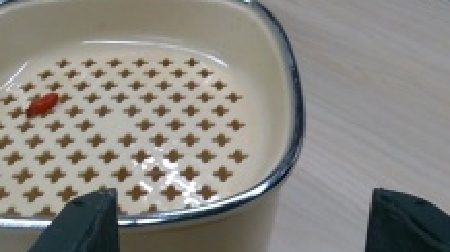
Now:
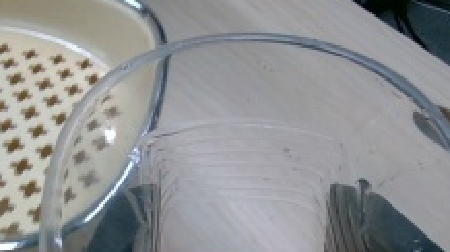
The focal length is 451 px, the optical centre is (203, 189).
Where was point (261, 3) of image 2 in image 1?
out of view
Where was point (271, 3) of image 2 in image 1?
out of view
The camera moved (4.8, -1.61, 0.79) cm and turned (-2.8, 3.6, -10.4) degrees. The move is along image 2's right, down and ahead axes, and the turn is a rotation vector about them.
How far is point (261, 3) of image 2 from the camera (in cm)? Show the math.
In image 1: out of view, so can't triangulate
Depth ~ 46.8 cm
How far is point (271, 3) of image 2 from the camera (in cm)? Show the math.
In image 1: out of view, so can't triangulate
Depth ~ 47.1 cm
